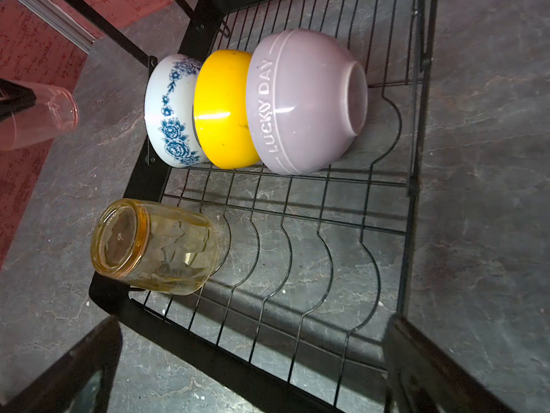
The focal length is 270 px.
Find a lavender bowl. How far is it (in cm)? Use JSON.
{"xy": [307, 83], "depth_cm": 18.3}
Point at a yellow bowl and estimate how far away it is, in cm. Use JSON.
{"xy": [225, 139], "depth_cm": 23.6}
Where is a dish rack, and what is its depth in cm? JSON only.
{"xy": [321, 355], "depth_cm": 22.4}
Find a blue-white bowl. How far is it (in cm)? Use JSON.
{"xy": [169, 99], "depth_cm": 25.6}
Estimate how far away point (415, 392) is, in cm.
7.5
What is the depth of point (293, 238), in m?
0.269
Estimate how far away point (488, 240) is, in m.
0.195
